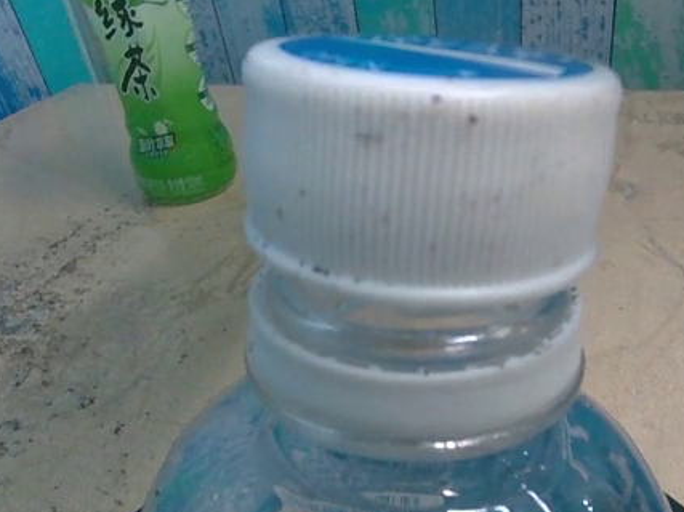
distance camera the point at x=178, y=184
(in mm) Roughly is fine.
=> 419 mm
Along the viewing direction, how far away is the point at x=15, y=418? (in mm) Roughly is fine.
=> 272 mm
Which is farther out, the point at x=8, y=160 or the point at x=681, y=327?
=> the point at x=8, y=160
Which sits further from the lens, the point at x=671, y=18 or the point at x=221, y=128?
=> the point at x=671, y=18
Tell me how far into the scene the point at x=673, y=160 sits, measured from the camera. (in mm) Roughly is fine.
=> 386 mm
